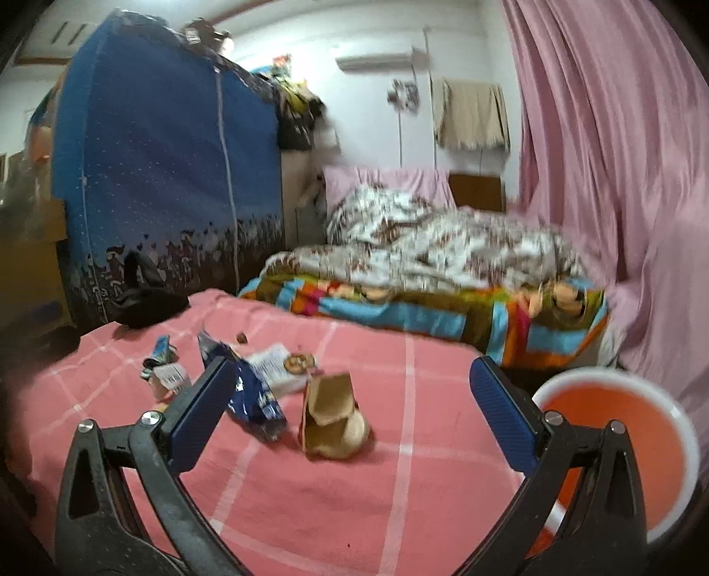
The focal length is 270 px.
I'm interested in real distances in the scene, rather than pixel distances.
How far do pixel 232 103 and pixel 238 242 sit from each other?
848mm

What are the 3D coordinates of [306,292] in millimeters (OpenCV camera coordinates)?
(-119, 30, 758)

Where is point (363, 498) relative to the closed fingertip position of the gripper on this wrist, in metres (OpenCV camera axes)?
(0.008, 0.101, 0.002)

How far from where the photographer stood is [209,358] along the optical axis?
234 mm

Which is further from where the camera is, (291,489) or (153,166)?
(153,166)

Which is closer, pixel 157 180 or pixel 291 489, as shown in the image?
pixel 291 489

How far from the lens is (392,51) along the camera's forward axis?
77.21 inches

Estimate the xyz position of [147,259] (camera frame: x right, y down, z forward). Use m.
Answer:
(-0.359, -0.039, 0.388)

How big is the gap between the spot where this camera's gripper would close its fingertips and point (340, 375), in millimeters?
56

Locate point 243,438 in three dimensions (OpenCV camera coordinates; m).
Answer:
(-0.079, 0.117, 0.167)

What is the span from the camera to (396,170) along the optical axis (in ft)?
7.96

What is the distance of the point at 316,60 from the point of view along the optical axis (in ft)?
7.48

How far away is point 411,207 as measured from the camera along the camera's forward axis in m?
1.33

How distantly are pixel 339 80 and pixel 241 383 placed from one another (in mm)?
3059

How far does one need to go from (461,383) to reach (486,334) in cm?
40.7

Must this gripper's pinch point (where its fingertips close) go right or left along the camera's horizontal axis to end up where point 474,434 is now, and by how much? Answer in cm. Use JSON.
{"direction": "right", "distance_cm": 10.3}

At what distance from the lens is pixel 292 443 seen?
172 millimetres

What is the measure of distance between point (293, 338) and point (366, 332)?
9.6cm

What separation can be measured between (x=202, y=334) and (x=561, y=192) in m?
1.72

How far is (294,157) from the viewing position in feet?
7.31

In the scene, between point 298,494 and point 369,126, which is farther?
point 369,126

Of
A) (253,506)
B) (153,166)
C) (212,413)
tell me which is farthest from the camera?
(153,166)

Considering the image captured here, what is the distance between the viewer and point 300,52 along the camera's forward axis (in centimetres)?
227.1

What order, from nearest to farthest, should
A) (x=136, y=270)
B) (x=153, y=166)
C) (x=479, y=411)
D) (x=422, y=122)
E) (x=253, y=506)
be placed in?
(x=253, y=506)
(x=479, y=411)
(x=136, y=270)
(x=153, y=166)
(x=422, y=122)

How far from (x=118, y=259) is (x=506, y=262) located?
4.511 feet

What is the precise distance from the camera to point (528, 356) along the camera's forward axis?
55.3 centimetres

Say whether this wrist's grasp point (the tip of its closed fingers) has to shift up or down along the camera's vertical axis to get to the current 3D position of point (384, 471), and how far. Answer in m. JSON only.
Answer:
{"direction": "down", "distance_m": 0.093}
